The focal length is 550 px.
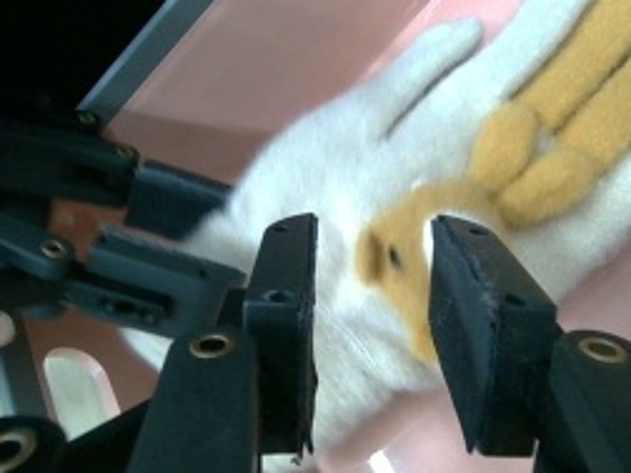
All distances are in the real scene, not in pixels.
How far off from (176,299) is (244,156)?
0.123 metres

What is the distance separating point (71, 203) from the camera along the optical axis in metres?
0.196

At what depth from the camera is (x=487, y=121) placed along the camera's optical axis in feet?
0.523

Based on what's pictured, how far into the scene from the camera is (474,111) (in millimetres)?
165

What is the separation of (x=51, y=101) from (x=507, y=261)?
165mm

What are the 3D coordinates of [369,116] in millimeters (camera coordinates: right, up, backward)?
(18, 40, -178)

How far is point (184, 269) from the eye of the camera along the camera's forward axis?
0.403 ft

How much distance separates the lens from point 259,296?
73 mm

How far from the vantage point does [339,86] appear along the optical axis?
0.243 m

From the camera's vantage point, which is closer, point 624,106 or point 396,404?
point 624,106

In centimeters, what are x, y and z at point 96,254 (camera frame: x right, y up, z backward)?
(-4.9, -0.4, -12.1)

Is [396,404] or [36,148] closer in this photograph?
[36,148]

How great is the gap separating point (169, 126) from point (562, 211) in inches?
5.73

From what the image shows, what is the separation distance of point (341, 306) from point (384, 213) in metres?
0.030

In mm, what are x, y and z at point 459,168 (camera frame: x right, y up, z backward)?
(41, 20, -156)

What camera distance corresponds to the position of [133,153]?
0.587 ft

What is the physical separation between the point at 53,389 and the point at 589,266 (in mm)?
172

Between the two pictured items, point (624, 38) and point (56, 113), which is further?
point (56, 113)

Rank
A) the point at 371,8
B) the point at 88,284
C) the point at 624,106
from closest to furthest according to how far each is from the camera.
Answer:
the point at 88,284 < the point at 624,106 < the point at 371,8

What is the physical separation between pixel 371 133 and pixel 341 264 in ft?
0.150

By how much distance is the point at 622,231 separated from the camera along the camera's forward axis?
15.0cm

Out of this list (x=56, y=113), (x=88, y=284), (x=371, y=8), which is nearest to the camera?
(x=88, y=284)

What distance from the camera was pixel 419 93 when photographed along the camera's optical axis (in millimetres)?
182
